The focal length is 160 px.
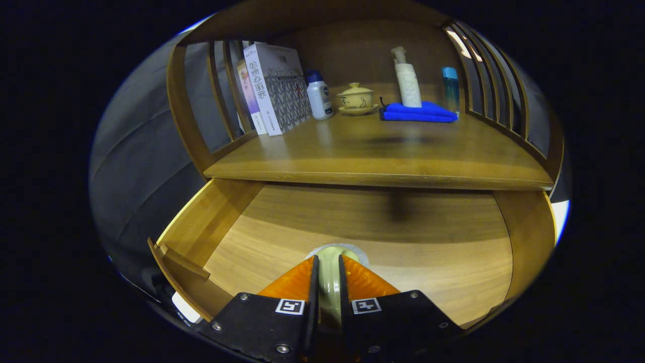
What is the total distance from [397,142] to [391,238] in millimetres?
135

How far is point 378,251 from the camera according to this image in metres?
0.18

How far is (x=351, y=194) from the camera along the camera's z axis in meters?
0.28

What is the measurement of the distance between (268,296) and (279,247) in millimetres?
146

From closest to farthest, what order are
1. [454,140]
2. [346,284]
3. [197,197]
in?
1. [346,284]
2. [454,140]
3. [197,197]

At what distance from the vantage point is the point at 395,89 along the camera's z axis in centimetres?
32.0

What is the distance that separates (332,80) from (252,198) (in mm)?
393

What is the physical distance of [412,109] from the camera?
0.23 meters

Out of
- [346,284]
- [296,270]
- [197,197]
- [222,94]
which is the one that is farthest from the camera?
[222,94]

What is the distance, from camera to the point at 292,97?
30.0 centimetres

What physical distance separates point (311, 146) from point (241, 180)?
0.567 feet

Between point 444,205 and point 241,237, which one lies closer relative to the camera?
point 444,205

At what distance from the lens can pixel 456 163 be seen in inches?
4.51

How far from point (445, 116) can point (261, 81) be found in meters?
0.33

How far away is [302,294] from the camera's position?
0.08 metres

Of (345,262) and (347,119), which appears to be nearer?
(345,262)

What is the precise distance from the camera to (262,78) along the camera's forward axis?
8.43 inches

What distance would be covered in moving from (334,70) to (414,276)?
0.51 m

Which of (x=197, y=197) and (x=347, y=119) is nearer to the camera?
(x=197, y=197)

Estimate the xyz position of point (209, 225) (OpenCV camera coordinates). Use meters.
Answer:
(-0.199, 0.073, 0.224)

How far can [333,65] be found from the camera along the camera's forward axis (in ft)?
1.04

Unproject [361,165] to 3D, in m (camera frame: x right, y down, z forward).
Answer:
(0.031, -0.023, 0.142)

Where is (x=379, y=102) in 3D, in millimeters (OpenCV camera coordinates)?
(135, -250, 350)
